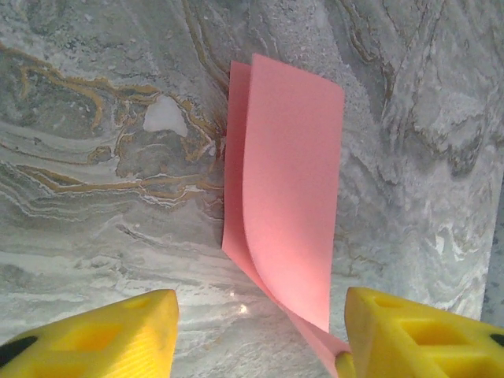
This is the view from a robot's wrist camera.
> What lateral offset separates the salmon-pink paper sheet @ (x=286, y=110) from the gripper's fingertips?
15 mm to the right
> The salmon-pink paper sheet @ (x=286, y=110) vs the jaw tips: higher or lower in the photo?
higher
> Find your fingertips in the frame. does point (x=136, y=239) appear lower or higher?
higher
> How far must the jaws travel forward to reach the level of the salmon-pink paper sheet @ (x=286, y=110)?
113 mm
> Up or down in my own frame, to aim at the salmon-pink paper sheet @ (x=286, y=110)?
up
